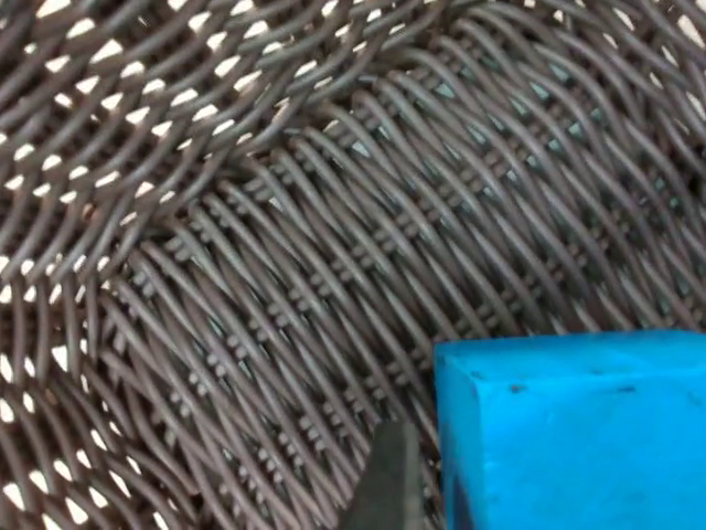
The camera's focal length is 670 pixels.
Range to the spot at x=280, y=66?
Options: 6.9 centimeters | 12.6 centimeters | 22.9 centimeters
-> 12.6 centimeters
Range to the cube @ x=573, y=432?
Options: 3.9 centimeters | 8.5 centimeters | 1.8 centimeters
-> 8.5 centimeters
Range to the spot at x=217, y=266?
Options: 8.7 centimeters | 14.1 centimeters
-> 14.1 centimeters
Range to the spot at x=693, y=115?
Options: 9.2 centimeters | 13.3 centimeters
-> 13.3 centimeters
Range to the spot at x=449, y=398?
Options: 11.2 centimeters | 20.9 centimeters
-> 11.2 centimeters
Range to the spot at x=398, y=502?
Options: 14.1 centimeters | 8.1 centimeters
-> 8.1 centimeters
